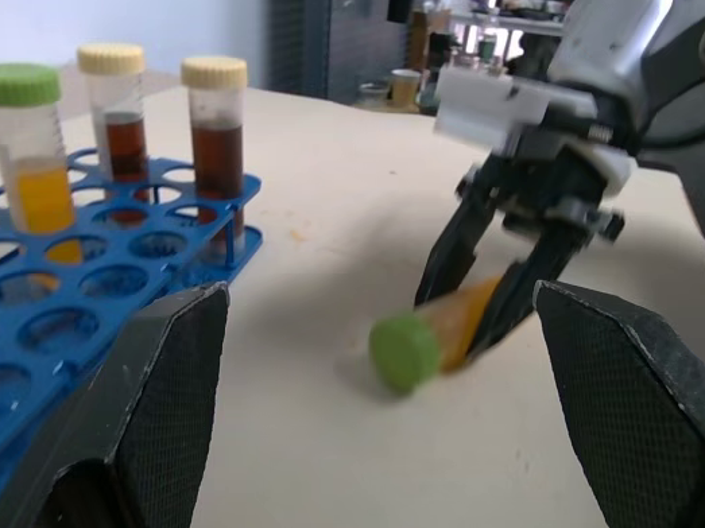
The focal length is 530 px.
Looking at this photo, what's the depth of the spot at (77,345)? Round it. 0.19 m or so.
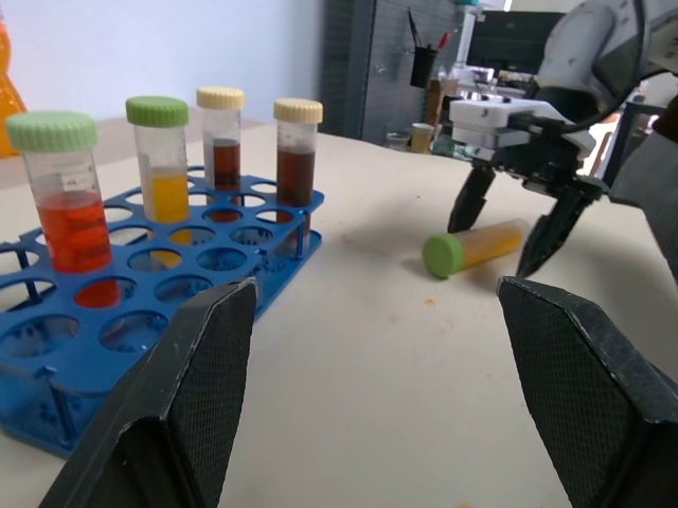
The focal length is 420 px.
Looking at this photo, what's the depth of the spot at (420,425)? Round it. 0.20 m or so.
